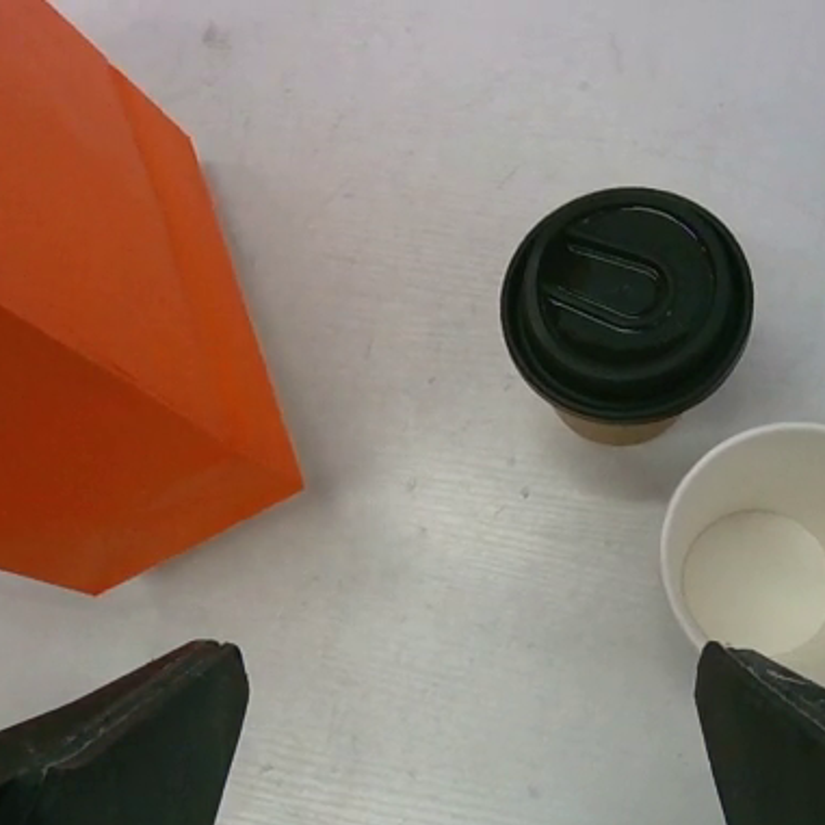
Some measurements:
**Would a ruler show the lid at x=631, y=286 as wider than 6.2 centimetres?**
yes

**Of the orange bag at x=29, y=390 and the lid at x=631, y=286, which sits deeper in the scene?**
the lid

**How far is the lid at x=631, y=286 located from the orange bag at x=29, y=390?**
about 19.5 centimetres

